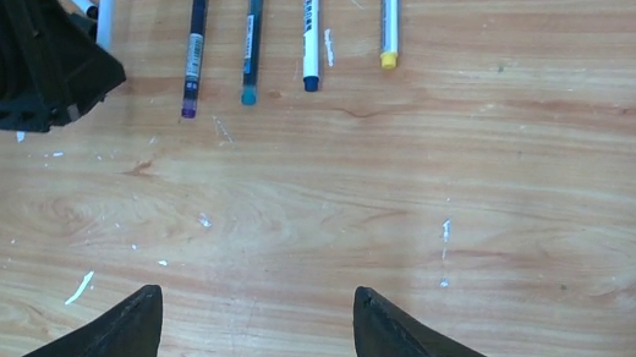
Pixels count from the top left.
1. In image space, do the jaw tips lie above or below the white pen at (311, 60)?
The jaw tips appear below the white pen at (311, 60) in the photo.
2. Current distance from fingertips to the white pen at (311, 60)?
I estimate 0.213 meters.
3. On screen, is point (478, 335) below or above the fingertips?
In the picture, point (478, 335) is below the fingertips.
